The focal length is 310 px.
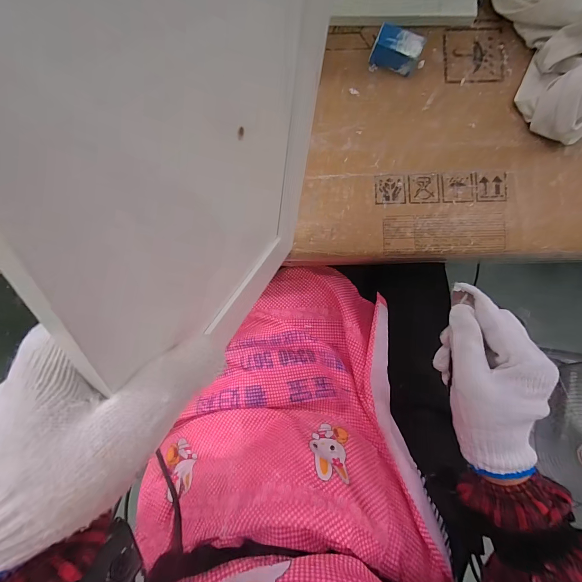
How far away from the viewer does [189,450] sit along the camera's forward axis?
1.127 feet

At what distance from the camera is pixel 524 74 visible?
0.325 metres

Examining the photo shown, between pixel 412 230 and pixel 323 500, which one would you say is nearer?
pixel 323 500

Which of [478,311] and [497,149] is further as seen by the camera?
[497,149]

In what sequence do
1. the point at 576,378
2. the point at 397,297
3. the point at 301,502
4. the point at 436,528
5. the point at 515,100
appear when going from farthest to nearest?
the point at 576,378 → the point at 397,297 → the point at 515,100 → the point at 436,528 → the point at 301,502

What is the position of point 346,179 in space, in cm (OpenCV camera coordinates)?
(5.9, -11.9, 32.8)

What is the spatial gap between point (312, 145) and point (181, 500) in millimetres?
392

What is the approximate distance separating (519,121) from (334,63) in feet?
0.675

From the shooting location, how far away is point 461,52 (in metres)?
0.328

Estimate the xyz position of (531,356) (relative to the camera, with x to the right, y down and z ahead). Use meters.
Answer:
(0.182, 0.050, 0.232)

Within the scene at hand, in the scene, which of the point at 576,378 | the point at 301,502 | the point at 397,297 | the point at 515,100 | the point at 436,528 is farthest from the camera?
the point at 576,378

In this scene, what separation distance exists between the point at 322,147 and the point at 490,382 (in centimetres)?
27.1

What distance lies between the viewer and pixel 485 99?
32.5cm

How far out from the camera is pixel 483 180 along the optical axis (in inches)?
12.81

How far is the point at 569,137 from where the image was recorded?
30.5 centimetres

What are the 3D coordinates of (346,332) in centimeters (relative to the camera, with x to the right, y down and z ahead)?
(6.6, 4.8, 35.7)

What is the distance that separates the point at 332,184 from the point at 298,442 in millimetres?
266

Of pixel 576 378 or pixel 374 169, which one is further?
pixel 576 378

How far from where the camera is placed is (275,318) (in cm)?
36.9

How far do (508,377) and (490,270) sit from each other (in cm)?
105.8

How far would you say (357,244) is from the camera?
0.324 m

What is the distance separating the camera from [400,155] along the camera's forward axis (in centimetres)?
32.8

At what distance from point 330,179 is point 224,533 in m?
0.346
